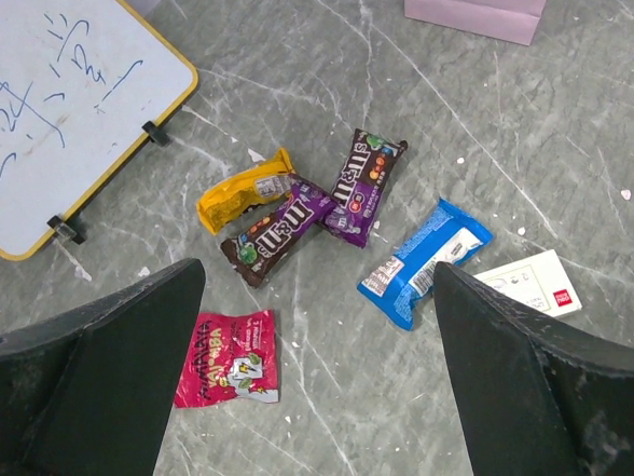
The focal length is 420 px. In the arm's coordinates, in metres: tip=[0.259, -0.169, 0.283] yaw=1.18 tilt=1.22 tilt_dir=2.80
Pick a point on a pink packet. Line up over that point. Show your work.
Pink packet: pixel (226, 357)
Spot straight below the gripper: (380, 337)
Offset right in the image ≈ -0.147 m
Offset up in the image ≈ -0.019 m
Image right, in the arm's axes = (cos(yaw), sin(yaw)) = (cos(1.18), sin(1.18)) = (0.381, 0.925)
Image up, in the arm's axes = (-sin(yaw), cos(yaw)) = (-0.925, 0.381)
Move = offset right × image right + offset up × image up = -0.147 × (0.381, 0.925) + (-0.019) × (-0.925, 0.381) = (-0.038, -0.143) m
New position = tip + move = (0.259, -0.169) + (-0.038, -0.143) = (0.221, -0.312) m
Length of the move = √((-0.038)² + (-0.143)²) = 0.148 m
Already lined up (within 0.02 m)? 0.148 ≥ 0.02, so no
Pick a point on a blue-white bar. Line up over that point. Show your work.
Blue-white bar: pixel (424, 260)
Spot straight below the gripper: (380, 337)
Offset right in the image ≈ 0.044 m
Offset up in the image ≈ 0.065 m
Image right, in the arm's axes = (cos(yaw), sin(yaw)) = (cos(1.18), sin(1.18)) = (0.381, 0.925)
Image up, in the arm's axes = (-sin(yaw), cos(yaw)) = (-0.925, 0.381)
Move = offset right × image right + offset up × image up = 0.044 × (0.381, 0.925) + 0.065 × (-0.925, 0.381) = (-0.043, 0.065) m
New position = tip + move = (0.259, -0.169) + (-0.043, 0.065) = (0.216, -0.104) m
Length of the move = √((-0.043)² + 0.065²) = 0.078 m
Already lined up (within 0.02 m)? 0.078 ≥ 0.02, so no
